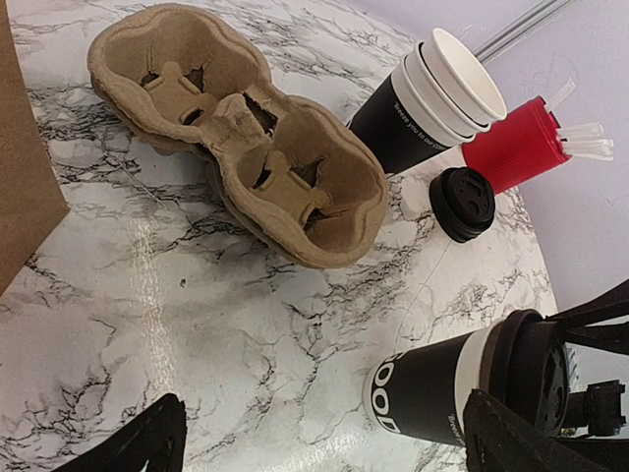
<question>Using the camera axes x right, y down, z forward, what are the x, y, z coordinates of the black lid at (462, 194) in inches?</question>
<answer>[6.4, -2.2, 14.0]</answer>
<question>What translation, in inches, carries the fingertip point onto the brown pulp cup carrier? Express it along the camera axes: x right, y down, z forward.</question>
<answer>[-3.9, -6.8, 4.5]</answer>
